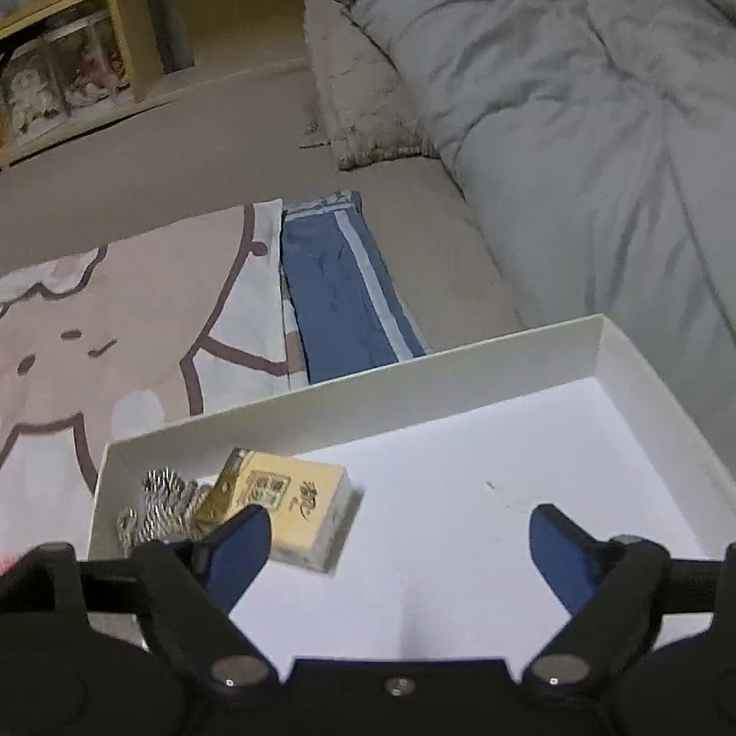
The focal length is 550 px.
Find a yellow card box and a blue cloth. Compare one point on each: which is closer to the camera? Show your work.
Yellow card box: at (305, 496), depth ≈ 27.5 cm
Blue cloth: at (354, 321), depth ≈ 40.9 cm
Depths: 27.5 < 40.9
Closer to the camera: yellow card box
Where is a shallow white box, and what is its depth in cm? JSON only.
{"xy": [452, 444], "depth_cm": 32.0}
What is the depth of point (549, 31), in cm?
47.5
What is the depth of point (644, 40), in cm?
40.9
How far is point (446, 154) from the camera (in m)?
0.521
